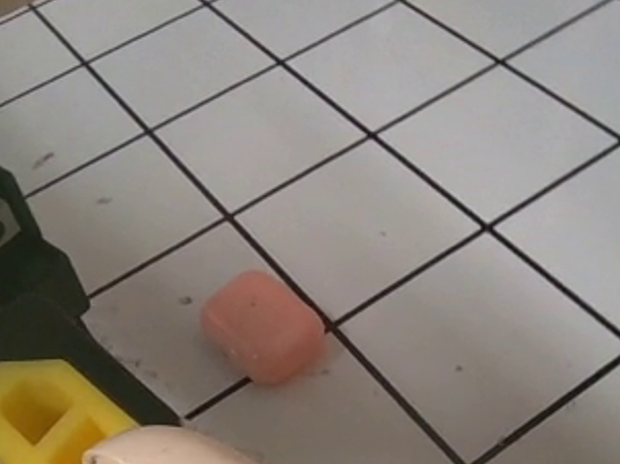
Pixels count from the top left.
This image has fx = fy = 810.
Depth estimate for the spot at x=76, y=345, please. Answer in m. 0.140
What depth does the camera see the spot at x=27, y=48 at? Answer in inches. 23.9
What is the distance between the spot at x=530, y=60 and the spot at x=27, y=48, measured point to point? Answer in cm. 35.4
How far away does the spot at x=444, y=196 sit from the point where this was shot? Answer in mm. 448
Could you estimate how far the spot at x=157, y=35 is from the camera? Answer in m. 0.595
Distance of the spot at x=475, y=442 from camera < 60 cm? Yes.
